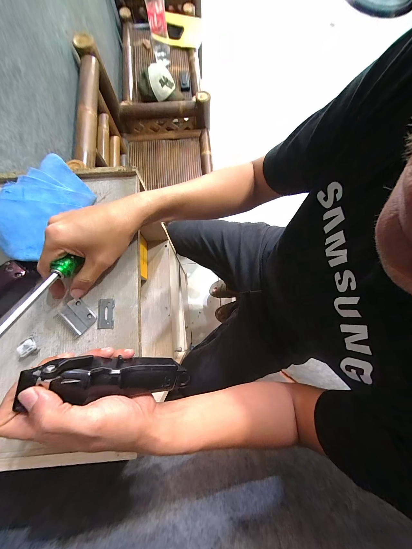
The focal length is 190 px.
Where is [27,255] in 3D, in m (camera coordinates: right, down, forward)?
(-0.234, -0.024, 0.252)

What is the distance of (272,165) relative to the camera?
12.79 inches

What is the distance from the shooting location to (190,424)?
237 millimetres

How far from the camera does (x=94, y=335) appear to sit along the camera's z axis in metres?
0.265

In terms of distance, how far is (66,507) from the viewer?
309 millimetres

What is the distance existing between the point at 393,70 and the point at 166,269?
52.2 cm

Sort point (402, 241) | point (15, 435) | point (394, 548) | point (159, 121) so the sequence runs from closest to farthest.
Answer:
point (402, 241), point (15, 435), point (394, 548), point (159, 121)

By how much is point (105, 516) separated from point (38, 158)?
78.0 cm

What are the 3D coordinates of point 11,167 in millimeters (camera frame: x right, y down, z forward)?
(-451, -249, 446)

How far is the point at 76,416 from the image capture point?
0.540 ft

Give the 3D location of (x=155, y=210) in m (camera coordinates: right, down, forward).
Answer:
(-0.068, -0.086, 0.259)

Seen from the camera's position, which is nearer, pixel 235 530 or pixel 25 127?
pixel 235 530

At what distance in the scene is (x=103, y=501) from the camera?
317mm

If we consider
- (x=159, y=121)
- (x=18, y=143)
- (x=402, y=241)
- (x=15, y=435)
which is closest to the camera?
(x=402, y=241)

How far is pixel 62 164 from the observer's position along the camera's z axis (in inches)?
11.11

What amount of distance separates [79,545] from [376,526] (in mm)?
400

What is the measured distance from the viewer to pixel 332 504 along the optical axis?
0.947 feet

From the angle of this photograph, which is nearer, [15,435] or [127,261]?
[15,435]

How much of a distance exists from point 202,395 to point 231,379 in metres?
0.349

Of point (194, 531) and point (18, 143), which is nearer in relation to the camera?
point (194, 531)

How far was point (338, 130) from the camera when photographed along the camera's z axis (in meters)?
0.233

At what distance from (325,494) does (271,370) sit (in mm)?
287

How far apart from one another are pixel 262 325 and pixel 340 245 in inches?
13.67
